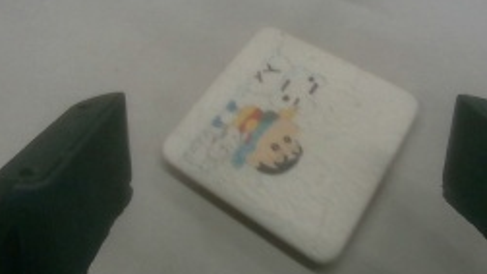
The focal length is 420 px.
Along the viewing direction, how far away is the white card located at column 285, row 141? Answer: Estimated at 126 mm.
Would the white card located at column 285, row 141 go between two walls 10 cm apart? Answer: Yes.
